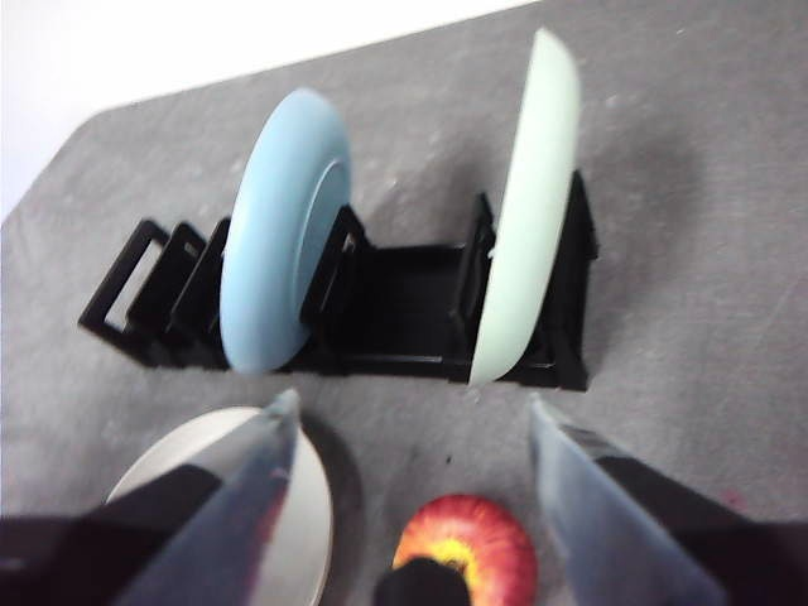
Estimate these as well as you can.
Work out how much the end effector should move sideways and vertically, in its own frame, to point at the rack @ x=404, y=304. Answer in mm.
Left 7 millimetres / down 95 millimetres.
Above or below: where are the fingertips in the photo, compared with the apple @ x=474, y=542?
Above.
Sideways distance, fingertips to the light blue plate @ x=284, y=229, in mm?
Left 72 millimetres.
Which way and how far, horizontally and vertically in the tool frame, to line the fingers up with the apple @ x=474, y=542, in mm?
Right 30 millimetres / down 137 millimetres.
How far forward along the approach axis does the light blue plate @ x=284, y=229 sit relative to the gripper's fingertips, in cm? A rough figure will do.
Roughly 20 centimetres.
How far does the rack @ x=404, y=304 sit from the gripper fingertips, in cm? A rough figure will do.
Roughly 32 centimetres.
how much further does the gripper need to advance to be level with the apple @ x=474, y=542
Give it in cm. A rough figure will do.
Roughly 10 centimetres.
